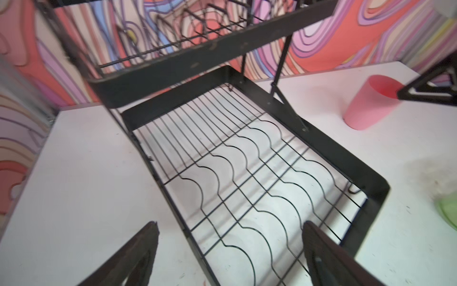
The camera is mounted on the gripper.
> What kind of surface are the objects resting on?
A plain white tabletop
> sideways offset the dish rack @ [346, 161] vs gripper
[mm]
213 mm right.
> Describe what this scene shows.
A black wire rack with an upper tier and curved wire dividers stands on a white surface. A pink cup-like object lies to its right, with part of something green at the right edge, and a colourful swirling pattern fills the background. Blurry dark gripper fingers show at the bottom of the view.
